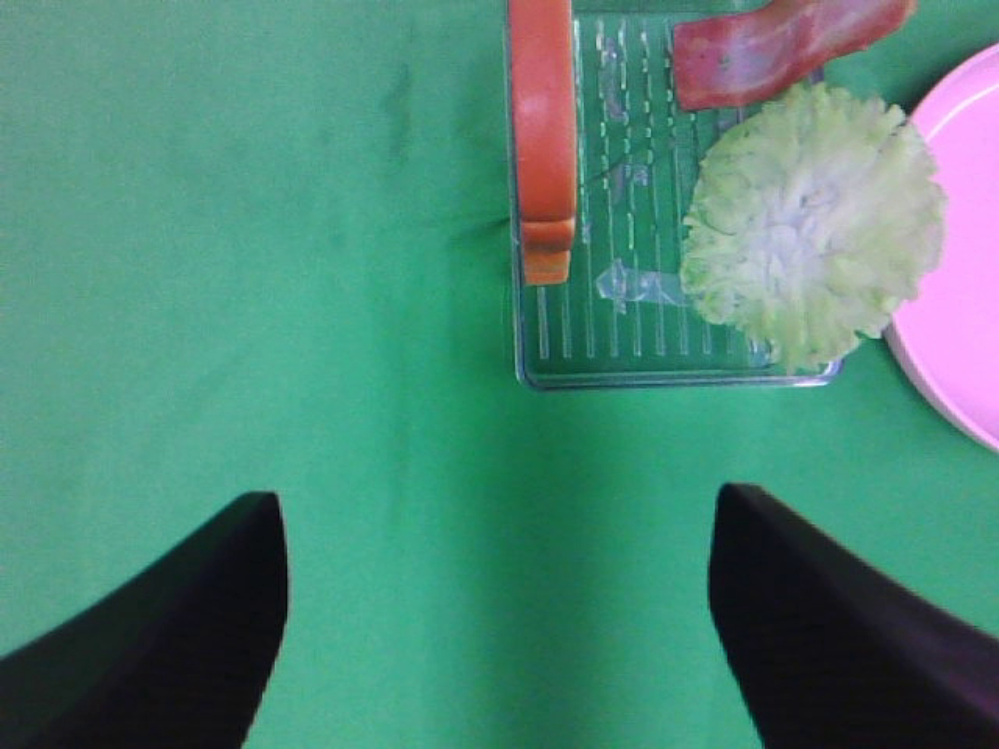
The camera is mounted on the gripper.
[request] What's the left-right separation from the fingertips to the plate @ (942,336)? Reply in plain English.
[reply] The TCP must translate sideways to align with the plate, by 21.2 centimetres right.
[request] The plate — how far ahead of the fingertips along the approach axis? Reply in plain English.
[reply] The axial distance from the jaws to the plate is 23.6 centimetres.
